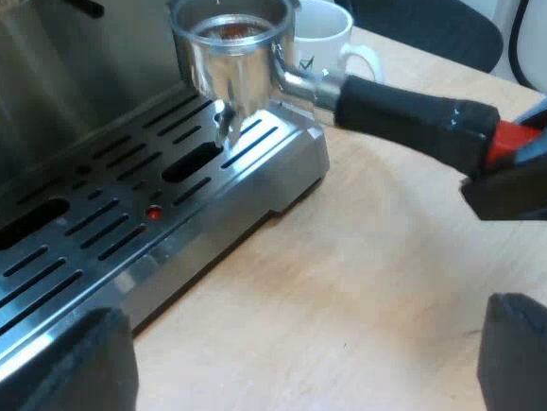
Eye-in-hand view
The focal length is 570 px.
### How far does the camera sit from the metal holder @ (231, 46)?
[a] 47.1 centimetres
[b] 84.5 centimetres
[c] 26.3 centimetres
[c] 26.3 centimetres

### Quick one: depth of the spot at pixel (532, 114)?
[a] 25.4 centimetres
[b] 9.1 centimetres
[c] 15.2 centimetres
[a] 25.4 centimetres

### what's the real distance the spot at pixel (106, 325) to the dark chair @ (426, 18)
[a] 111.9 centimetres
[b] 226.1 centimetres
[a] 111.9 centimetres

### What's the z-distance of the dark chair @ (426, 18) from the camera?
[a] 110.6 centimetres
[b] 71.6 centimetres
[a] 110.6 centimetres

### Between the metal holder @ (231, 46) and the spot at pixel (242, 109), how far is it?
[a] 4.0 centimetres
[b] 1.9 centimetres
[a] 4.0 centimetres

